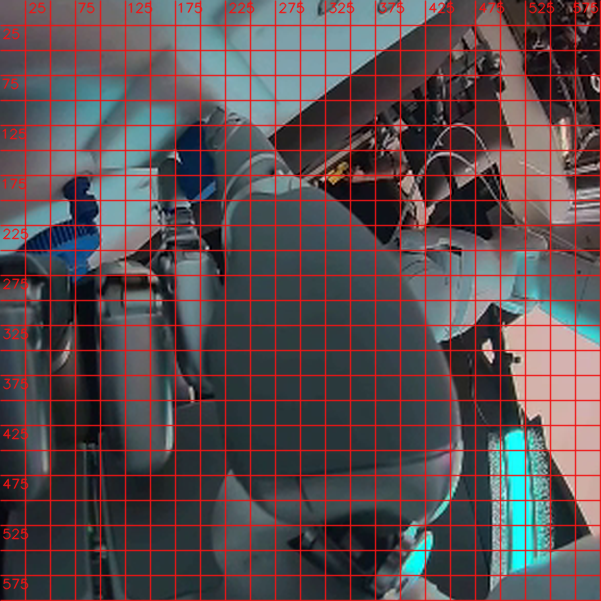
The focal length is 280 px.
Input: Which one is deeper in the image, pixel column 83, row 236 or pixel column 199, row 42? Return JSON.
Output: {"value": "pixel column 83, row 236"}
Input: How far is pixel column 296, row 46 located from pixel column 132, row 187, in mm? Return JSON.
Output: {"value_mm": 115}
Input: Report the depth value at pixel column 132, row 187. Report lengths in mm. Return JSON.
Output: {"value_mm": 139}
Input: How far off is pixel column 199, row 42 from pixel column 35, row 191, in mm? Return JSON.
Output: {"value_mm": 85}
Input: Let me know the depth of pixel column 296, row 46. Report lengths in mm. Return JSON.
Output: {"value_mm": 101}
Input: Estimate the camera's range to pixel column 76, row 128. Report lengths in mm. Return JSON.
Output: {"value_mm": 65}
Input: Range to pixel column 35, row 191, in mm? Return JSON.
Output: {"value_mm": 74}
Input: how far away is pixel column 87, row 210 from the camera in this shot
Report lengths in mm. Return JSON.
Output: {"value_mm": 94}
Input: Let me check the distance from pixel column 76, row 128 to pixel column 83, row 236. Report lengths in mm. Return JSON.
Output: {"value_mm": 75}
